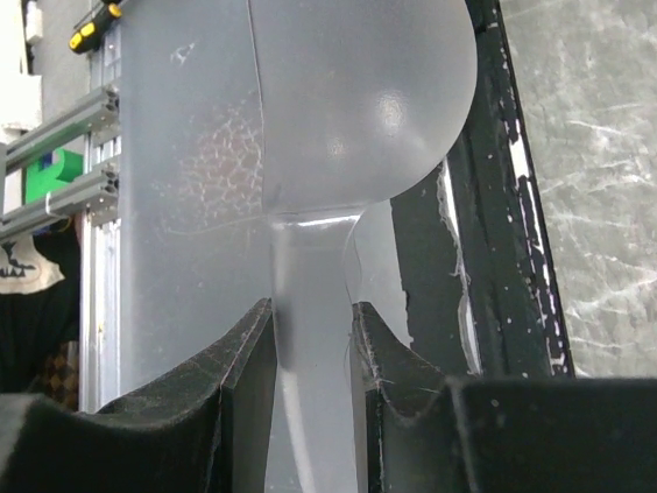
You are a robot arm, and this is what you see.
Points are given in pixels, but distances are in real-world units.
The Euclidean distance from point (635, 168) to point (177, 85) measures 51.8 centimeters.
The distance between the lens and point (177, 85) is 63.7 centimeters.
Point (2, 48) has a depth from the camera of 232.1 centimeters.
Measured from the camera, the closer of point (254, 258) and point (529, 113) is point (529, 113).
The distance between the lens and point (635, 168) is 34.8 centimeters.
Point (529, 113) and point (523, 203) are 7.2 centimeters apart.
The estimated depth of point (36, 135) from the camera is 76.7 centimeters.
